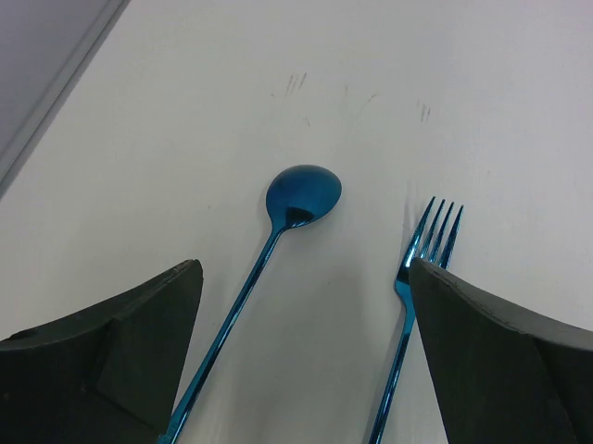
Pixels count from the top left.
To crop this photo so the fork at (384, 413) stays in but the outer handle at (180, 415) is cut off, which side should I trim from, right or left?
a) left
b) right
a
Which direction should the fork at (384, 413) be nudged, left or right, to bring it sideways toward the outer handle at (180, 415) in the picture?
a) left
b) right
a
A curtain is lowered over the photo from its top edge. Which of the outer handle at (180, 415) or the blue spoon at (303, 193) gets covered first?
a) the blue spoon
b) the outer handle
a
